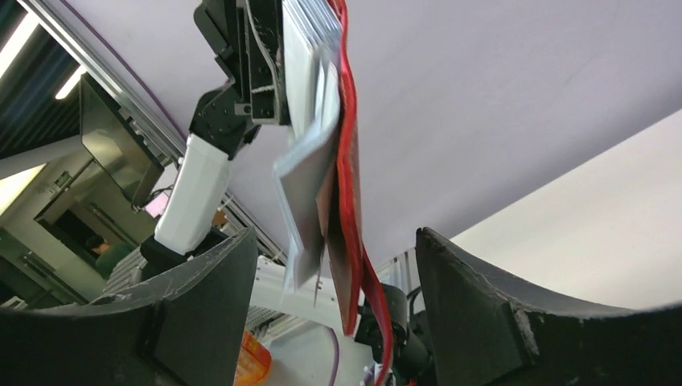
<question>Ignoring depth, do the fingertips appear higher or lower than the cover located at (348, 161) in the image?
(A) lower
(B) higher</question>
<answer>(A) lower</answer>
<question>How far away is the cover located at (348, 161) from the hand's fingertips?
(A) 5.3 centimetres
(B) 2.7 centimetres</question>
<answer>(A) 5.3 centimetres</answer>
